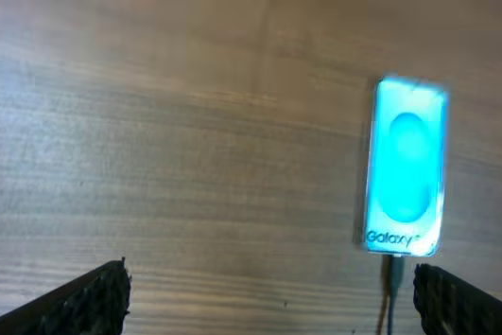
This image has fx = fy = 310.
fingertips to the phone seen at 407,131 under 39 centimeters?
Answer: yep
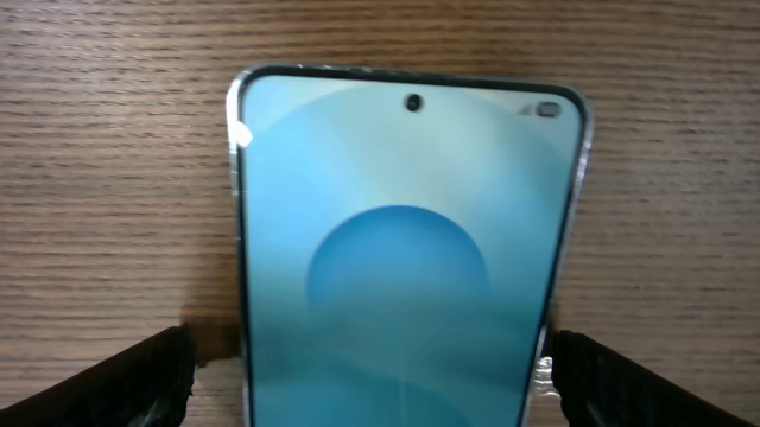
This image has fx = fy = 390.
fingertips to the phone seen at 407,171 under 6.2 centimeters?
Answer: yep
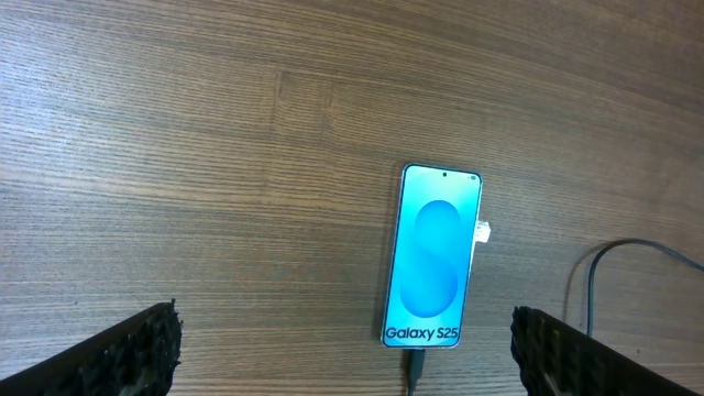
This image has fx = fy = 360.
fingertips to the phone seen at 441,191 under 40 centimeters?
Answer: yep
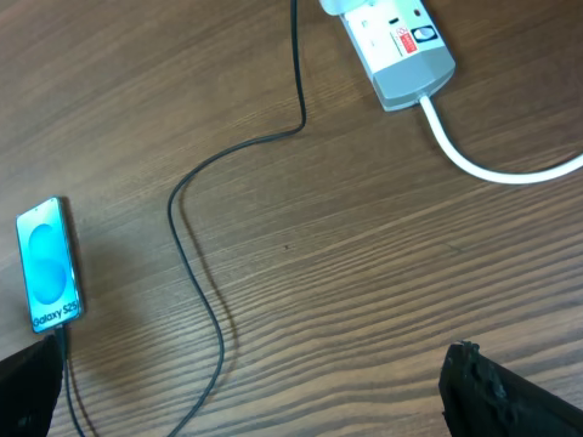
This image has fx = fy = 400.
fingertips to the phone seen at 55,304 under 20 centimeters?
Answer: nope
